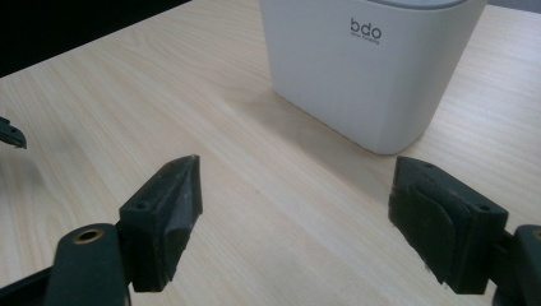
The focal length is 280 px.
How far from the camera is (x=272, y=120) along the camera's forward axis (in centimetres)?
25.7

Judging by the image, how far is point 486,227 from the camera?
65mm

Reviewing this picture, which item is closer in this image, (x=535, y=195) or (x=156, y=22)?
(x=535, y=195)

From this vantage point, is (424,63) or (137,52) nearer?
(424,63)

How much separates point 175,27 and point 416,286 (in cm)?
43.2

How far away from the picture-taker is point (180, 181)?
0.081 metres

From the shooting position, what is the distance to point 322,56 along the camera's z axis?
19.2 cm

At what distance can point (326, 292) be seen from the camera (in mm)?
157

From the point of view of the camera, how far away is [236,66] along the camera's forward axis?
12.74 inches

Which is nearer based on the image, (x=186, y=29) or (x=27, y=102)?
(x=27, y=102)

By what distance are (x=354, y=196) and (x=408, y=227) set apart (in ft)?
0.353

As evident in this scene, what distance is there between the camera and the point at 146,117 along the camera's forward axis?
278mm

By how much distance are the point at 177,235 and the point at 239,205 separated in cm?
12.3

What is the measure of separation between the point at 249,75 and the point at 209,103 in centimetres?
5.9

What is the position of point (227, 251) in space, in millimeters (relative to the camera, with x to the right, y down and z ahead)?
(-27, 64, 178)

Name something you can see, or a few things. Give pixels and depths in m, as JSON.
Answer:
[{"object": "tub", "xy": [370, 70], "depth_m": 0.167}]

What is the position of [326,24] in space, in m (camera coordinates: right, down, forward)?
(0.035, -0.080, 0.173)

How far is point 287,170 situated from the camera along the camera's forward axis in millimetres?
217
